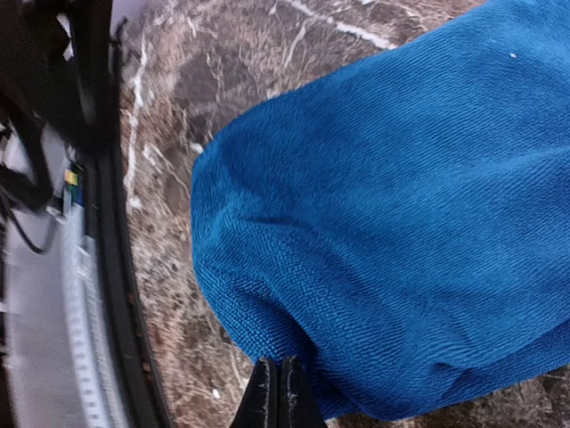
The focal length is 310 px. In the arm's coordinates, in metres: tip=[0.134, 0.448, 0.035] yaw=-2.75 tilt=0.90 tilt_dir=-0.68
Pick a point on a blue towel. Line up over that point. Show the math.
Blue towel: at (380, 209)
Going straight down, the gripper lands at: (309, 359)
Offset right in the picture ~ 0.035 m
Offset up in the picture ~ 0.054 m
Picture right, in the arm's axes = (cos(yaw), sin(yaw)) = (cos(-2.75), sin(-2.75)) = (-0.924, -0.382)
Picture up, in the arm's axes = (-sin(yaw), cos(yaw)) = (0.382, -0.924)
Move = offset right * picture right + offset up * picture up = 0.035 * (-0.924, -0.382) + 0.054 * (0.382, -0.924) = (-0.012, -0.063) m
Goal = tip + move = (0.134, 0.448) + (-0.012, -0.063) = (0.122, 0.385) m
Distance to move = sqrt((-0.012)**2 + (-0.063)**2) = 0.064 m
Lined up to begin with (within 0.02 m)? 0.064 >= 0.02, so no
